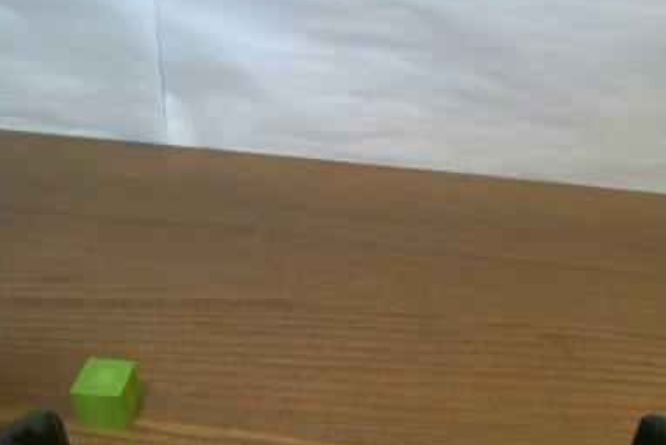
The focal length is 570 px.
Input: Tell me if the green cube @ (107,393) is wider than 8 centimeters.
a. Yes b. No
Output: b.
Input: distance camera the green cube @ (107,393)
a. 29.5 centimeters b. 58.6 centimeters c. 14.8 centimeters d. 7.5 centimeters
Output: a.
